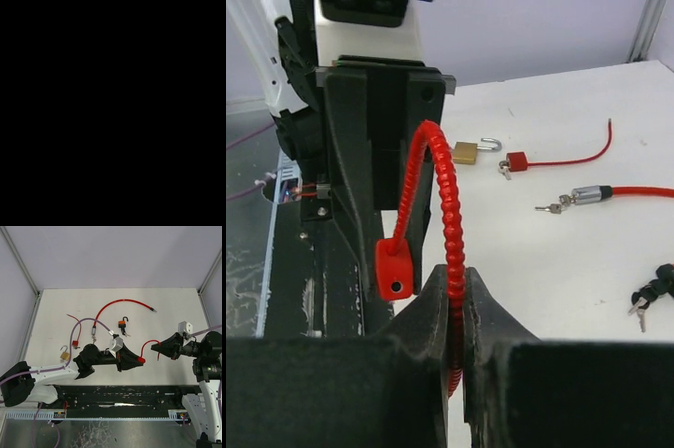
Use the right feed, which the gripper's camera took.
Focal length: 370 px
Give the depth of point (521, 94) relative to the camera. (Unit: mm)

781 mm

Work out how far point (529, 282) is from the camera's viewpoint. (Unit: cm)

48.8 cm

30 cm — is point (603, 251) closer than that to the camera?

nope

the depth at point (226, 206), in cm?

59.7 cm

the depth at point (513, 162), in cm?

61.9 cm

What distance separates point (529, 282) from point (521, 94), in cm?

46.3 cm

